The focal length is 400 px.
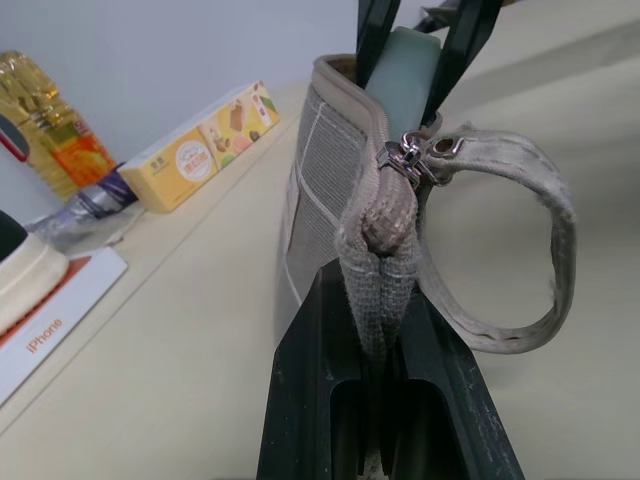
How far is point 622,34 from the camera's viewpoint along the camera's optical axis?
296mm

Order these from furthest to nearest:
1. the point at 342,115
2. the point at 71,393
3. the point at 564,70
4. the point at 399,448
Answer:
1. the point at 564,70
2. the point at 71,393
3. the point at 342,115
4. the point at 399,448

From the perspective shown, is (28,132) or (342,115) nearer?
(342,115)

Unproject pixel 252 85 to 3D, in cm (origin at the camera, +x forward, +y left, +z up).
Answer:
(50.7, 8.5, 20.1)

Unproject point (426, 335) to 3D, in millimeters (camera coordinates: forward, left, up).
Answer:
(64, -18, -15)

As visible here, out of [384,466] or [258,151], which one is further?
[258,151]

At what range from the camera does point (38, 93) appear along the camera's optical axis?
1.670 ft

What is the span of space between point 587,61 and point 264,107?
1.182 ft

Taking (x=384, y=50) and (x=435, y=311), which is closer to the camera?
(x=435, y=311)

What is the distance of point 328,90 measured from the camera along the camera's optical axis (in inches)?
5.06

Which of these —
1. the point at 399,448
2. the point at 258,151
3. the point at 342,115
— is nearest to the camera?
the point at 399,448

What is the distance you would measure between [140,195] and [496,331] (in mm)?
435

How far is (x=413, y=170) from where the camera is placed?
0.233ft

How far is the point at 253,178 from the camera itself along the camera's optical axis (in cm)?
40.4

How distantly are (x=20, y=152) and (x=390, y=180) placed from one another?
2.096 feet

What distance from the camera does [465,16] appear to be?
0.138 meters

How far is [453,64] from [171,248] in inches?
11.11

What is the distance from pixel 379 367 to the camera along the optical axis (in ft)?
0.214

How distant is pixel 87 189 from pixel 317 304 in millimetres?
514

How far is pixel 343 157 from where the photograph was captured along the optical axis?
0.119 m

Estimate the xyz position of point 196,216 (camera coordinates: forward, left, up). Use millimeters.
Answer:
(387, 120, 25)

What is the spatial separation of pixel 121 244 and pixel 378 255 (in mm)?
414

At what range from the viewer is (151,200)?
0.435 metres
